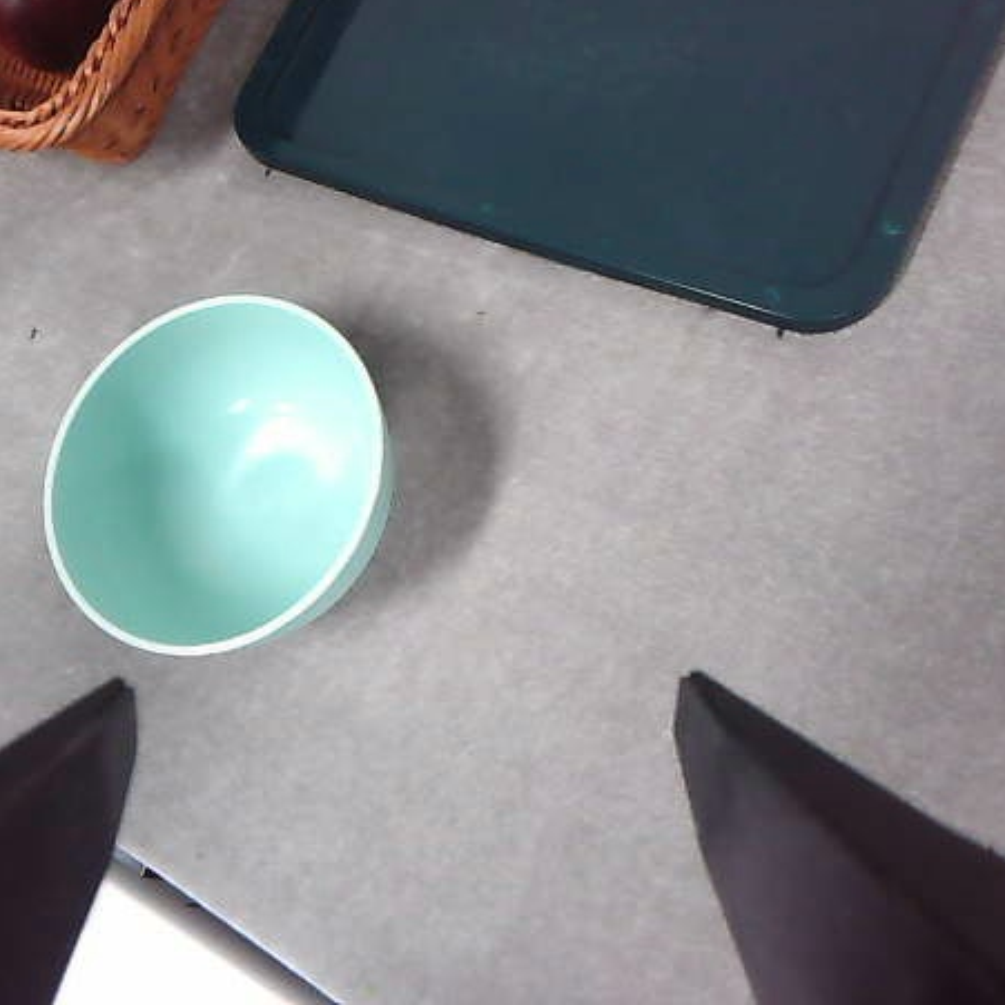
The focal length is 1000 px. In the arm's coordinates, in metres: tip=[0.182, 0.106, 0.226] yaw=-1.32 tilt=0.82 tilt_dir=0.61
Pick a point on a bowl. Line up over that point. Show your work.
Bowl: at (221, 471)
Going straight down, the gripper lands at: (643, 809)
Gap right in the picture ≈ -0.142 m
Gap up in the picture ≈ 0.119 m
Picture right, in the arm's axes = (cos(yaw), sin(yaw)) = (cos(-1.32), sin(-1.32)) = (0.248, -0.969)
Picture up, in the arm's axes = (-sin(yaw), cos(yaw)) = (0.969, 0.248)
Move = gap right × picture right + gap up × picture up = -0.142 × (0.248, -0.969) + 0.119 × (0.969, 0.248) = (0.080, 0.167) m
Target = tip + move = (0.182, 0.106) + (0.080, 0.167) = (0.262, 0.273) m
Length of the move = √(0.080² + 0.167²) = 0.185 m
Lined up before moving (within 0.02 m)? 0.185 ≥ 0.02, so no
